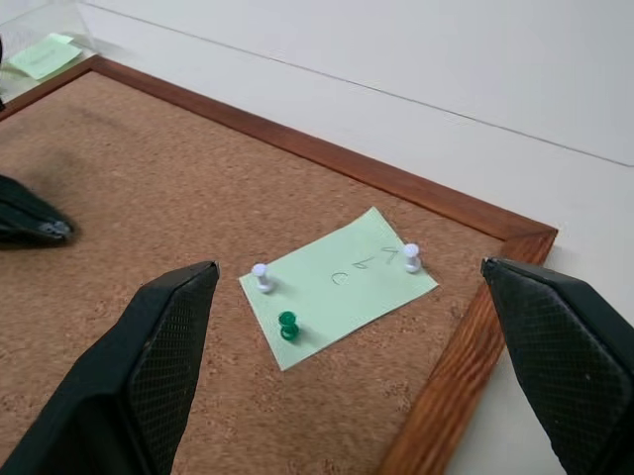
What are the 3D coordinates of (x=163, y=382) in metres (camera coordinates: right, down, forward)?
(-0.026, 0.026, 0.068)

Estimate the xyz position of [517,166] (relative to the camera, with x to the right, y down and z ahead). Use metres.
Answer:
(0.128, -0.044, 0.239)

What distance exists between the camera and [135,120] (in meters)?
0.27

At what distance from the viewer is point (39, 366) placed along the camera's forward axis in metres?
0.16

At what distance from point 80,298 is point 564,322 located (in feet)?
0.64

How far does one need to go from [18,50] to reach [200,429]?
456mm

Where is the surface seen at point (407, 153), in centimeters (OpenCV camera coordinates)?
(6.2, -5.4, 25.0)

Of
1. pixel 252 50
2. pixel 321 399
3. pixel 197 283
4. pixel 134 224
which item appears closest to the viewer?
pixel 197 283

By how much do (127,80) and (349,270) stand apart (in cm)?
25.3

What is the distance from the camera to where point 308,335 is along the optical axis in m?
0.16

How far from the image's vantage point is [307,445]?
0.453ft

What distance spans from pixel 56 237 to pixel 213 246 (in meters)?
0.09

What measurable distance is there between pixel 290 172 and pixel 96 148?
13.7 cm

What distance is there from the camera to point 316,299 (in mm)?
173

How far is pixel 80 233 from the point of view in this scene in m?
0.21

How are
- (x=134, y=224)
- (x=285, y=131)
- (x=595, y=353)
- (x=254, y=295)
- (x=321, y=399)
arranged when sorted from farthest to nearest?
(x=285, y=131) > (x=134, y=224) > (x=254, y=295) > (x=321, y=399) > (x=595, y=353)

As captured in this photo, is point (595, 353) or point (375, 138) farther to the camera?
point (375, 138)

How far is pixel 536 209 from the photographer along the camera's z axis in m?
0.22

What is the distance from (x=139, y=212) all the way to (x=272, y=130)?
9.6cm

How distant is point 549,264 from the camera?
190mm

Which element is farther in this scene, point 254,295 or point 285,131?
point 285,131

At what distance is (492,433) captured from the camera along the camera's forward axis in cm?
14.3

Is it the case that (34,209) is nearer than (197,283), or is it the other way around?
(197,283)
